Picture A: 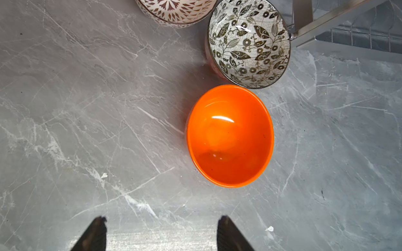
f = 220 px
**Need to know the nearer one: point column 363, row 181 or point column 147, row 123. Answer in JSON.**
{"estimate": "point column 147, row 123"}

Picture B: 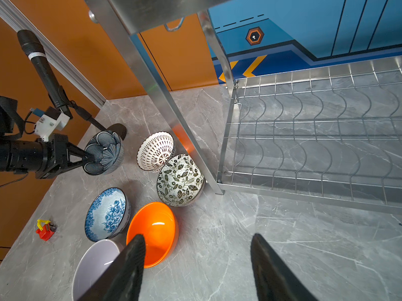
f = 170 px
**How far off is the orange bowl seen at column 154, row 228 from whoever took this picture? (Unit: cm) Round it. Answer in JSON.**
{"estimate_cm": 37}

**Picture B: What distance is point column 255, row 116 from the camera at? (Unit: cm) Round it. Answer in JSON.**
{"estimate_cm": 46}

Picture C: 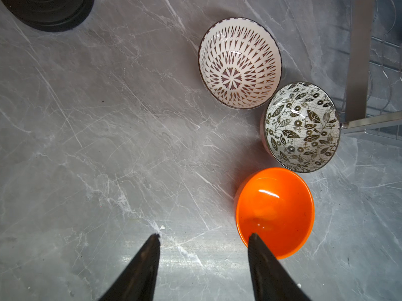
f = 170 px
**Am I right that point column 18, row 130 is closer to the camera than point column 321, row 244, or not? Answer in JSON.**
{"estimate": true}

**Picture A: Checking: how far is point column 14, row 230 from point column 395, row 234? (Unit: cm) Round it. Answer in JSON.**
{"estimate_cm": 57}

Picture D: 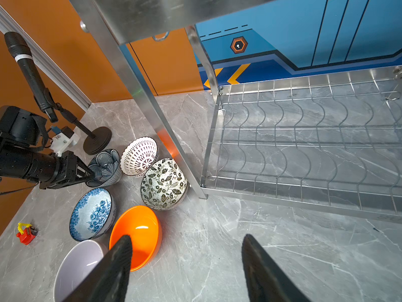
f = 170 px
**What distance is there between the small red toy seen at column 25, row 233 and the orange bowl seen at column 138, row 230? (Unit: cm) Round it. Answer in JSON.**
{"estimate_cm": 38}

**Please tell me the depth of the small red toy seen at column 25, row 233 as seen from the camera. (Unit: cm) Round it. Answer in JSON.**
{"estimate_cm": 45}

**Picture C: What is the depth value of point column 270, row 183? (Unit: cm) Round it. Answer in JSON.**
{"estimate_cm": 24}

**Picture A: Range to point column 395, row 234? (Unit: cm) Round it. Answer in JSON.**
{"estimate_cm": 44}

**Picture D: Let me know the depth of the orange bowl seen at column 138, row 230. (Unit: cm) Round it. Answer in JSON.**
{"estimate_cm": 37}

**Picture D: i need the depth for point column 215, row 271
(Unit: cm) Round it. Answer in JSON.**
{"estimate_cm": 32}

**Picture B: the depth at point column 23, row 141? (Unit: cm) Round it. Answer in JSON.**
{"estimate_cm": 32}

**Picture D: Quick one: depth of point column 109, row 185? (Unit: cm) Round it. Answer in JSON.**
{"estimate_cm": 47}

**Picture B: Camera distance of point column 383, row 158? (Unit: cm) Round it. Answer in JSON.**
{"estimate_cm": 31}

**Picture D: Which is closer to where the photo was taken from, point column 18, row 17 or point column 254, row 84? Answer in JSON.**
{"estimate": "point column 254, row 84"}

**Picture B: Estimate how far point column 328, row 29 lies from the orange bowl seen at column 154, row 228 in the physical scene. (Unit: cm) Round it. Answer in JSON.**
{"estimate_cm": 60}

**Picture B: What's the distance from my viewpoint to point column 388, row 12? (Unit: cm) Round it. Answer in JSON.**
{"estimate_cm": 36}

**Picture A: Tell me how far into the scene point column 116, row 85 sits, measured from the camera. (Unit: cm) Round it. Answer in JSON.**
{"estimate_cm": 27}

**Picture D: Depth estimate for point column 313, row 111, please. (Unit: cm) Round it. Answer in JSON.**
{"estimate_cm": 44}

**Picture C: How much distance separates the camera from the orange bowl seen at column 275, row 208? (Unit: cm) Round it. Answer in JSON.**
{"estimate_cm": 26}

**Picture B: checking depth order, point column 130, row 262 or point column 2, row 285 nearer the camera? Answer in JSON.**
{"estimate": "point column 130, row 262"}

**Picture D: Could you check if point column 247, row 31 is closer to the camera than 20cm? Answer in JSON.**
{"estimate": false}

